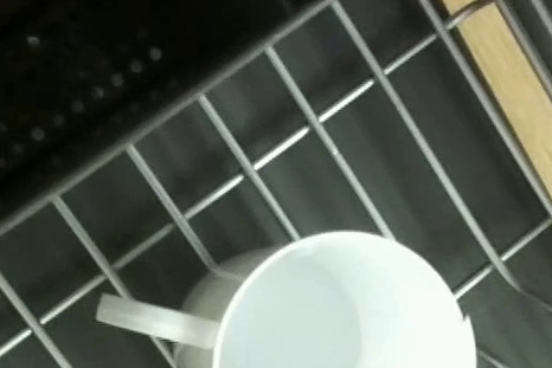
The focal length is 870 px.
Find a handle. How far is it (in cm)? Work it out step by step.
Location: (158, 322)
Edges: (99, 306), (215, 337)
Span in the image = sqrt((215 - 99)^2 + (337 - 306)^2) = 120 px
True span: about 3.4 cm
Depth = focal length * true span / span in the image = 870 * 3.4 / 120 = 24.6 cm
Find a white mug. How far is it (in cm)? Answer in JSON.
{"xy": [321, 330], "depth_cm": 30.4}
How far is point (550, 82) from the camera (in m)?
0.315
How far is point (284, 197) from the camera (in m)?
0.319
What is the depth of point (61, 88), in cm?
29.0
